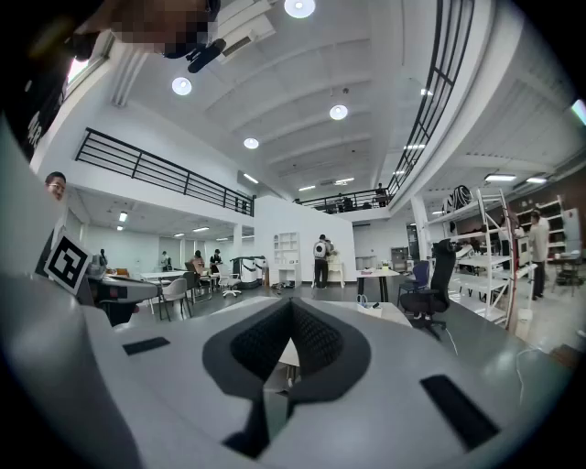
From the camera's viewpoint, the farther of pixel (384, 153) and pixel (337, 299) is pixel (384, 153).
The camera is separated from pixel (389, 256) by 5.15 m.
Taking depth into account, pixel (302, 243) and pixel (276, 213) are 1.53 m apart.
